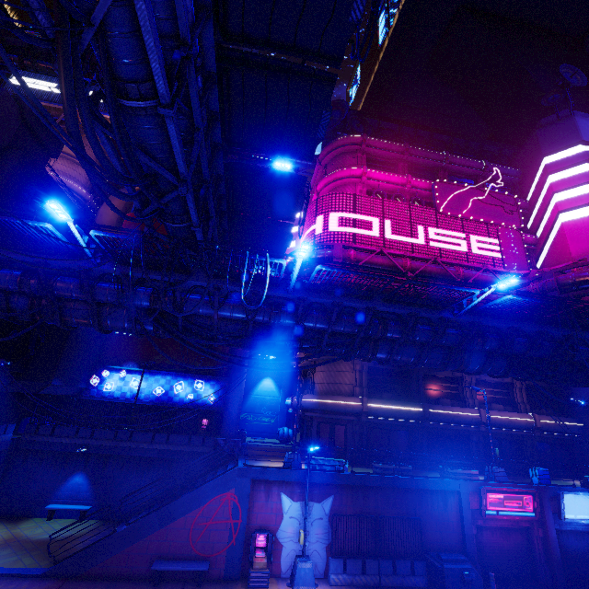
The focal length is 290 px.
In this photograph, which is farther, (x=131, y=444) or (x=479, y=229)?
(x=479, y=229)

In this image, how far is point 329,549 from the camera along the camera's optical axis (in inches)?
596

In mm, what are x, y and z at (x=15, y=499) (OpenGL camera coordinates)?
(-17487, -12820, -18438)

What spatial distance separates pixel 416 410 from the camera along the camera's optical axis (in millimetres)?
23328

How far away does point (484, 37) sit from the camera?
4488cm

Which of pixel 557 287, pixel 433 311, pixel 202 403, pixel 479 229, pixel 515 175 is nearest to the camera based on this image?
pixel 433 311

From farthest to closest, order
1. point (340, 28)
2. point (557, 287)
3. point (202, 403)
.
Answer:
point (202, 403) > point (557, 287) > point (340, 28)

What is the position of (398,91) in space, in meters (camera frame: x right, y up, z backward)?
(20.65, 40.48, -58.75)

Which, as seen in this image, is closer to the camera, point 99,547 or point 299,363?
point 99,547

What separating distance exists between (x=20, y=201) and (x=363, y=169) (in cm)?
2928

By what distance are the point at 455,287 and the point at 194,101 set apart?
1077 cm

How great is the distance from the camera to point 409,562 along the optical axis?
15062 millimetres

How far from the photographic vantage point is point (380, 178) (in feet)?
103

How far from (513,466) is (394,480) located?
13.6 metres

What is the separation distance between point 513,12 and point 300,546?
7277 centimetres

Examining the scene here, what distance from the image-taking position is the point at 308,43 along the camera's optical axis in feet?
32.1

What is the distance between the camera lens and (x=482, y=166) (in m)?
34.8

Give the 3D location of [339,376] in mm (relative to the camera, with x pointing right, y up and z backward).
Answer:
(3742, -6905, -24688)

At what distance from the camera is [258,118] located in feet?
40.9

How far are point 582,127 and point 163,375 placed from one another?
1992 inches

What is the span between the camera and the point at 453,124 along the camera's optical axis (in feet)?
209

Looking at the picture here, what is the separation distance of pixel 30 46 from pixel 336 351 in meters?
52.3

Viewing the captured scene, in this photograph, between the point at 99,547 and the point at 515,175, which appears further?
the point at 515,175
